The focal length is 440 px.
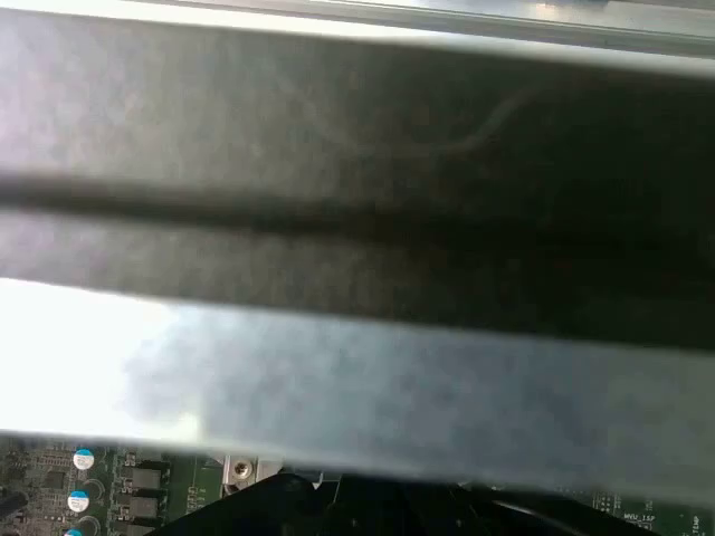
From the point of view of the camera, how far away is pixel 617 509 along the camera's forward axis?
0.548ft

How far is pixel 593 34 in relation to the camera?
20.0cm

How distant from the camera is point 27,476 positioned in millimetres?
168

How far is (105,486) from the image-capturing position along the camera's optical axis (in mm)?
167

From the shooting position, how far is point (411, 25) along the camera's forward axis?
0.200 metres

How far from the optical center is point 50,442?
0.553 feet

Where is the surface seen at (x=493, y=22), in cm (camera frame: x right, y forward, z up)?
(6.2, 20.0, 11.5)

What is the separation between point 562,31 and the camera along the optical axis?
20.0 cm

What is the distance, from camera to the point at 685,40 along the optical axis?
20.0 centimetres

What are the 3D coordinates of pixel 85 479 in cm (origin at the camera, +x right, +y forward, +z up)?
(-10.3, 16.6, -7.8)

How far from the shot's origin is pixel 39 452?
0.168 metres
